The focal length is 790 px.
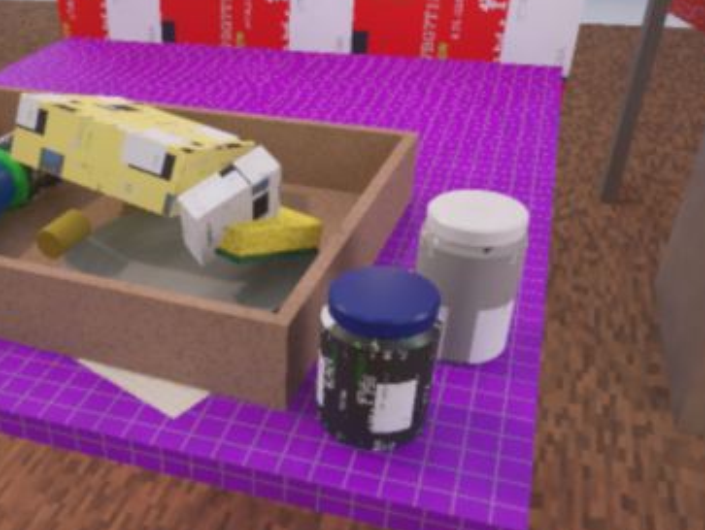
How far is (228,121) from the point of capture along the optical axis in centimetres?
92.0

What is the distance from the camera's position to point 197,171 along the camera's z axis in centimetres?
73.8

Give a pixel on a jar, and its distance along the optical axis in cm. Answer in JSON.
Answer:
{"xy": [377, 356], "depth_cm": 50.1}

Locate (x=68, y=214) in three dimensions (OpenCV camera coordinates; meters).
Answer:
(-0.263, -0.050, 0.719)

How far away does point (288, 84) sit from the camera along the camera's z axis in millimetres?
1280

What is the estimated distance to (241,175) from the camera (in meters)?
0.644

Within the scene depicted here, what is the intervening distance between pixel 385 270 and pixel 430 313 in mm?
56

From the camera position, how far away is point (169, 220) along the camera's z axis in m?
0.800

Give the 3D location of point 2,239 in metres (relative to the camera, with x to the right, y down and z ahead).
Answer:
(-0.360, -0.030, 0.783)

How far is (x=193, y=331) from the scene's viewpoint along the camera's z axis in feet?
1.858

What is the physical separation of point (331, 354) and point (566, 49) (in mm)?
997

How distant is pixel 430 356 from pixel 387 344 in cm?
3.5

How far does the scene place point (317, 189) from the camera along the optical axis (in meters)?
0.924

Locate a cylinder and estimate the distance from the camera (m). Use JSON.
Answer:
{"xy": [63, 233], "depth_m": 0.695}

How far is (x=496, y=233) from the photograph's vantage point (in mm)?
587
